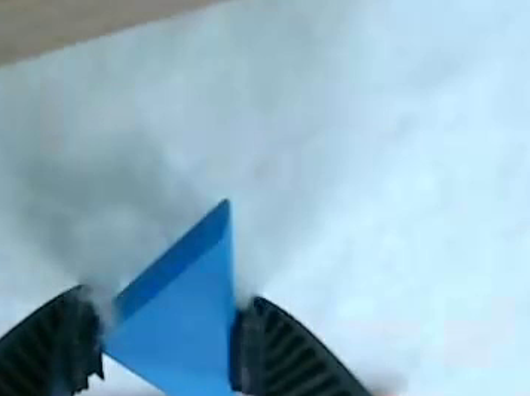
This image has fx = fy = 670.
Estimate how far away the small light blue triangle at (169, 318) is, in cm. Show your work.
Actual size ~ 2.5 cm
Endpoints: (102, 320), (236, 317)
Apparent size = sqrt((236 - 102)**2 + (320 - 317)**2) = 134 px
Depth = focal length * actual size / apparent size = 670 * 2.5 / 134 = 12.5 cm
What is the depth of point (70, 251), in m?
0.12
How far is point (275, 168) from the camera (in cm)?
11.9
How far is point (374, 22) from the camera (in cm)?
10.9
